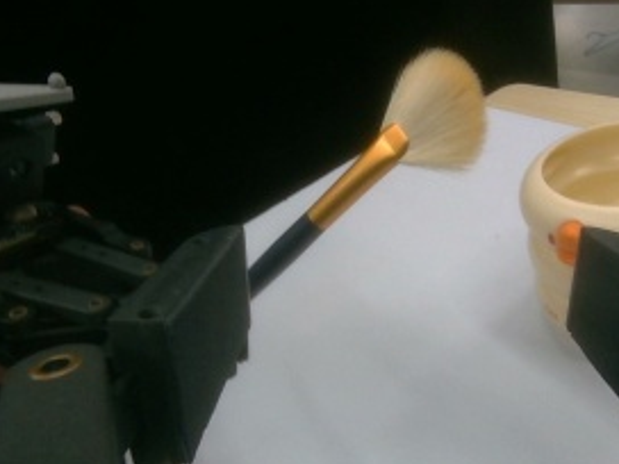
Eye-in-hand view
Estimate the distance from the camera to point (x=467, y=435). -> approximately 0.254 m
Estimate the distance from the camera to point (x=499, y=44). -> approximately 1.275 m
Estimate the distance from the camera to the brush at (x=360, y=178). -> approximately 0.124 m
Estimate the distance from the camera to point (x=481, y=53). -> approximately 1.260 m
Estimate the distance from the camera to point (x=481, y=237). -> approximately 0.373 m
